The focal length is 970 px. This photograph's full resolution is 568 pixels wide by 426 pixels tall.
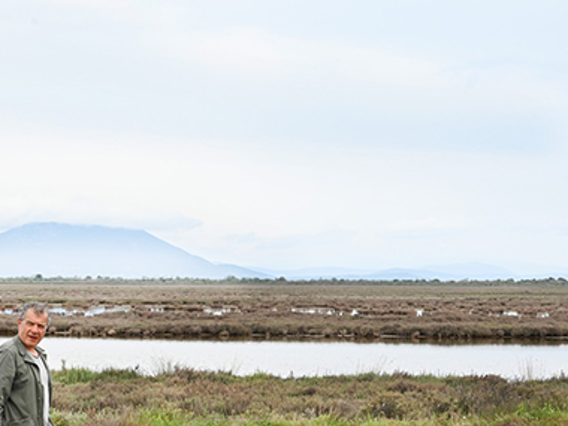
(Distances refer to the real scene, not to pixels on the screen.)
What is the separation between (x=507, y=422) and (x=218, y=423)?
544 cm

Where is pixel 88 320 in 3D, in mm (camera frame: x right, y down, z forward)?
(-12765, 7043, 62468)

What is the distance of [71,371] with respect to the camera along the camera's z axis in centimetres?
2584

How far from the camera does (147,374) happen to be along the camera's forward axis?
1065 inches

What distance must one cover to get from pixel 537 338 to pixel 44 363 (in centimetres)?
4723

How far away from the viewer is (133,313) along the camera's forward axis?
7403 cm

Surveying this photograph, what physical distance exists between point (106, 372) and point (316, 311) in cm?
5467

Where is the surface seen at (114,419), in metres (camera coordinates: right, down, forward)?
(-3.21, 3.91, 17.98)

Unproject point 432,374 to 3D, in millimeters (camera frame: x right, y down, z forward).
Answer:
(4279, 4679, 28139)

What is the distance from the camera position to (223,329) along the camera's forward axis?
57.3 metres

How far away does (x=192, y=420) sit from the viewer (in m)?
18.6

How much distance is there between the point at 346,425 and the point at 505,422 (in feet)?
9.93

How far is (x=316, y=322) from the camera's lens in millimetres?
62877

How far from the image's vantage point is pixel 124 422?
17772 millimetres

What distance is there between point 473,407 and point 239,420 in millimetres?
5321

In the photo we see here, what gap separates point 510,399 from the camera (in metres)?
21.6

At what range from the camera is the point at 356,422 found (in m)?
18.7
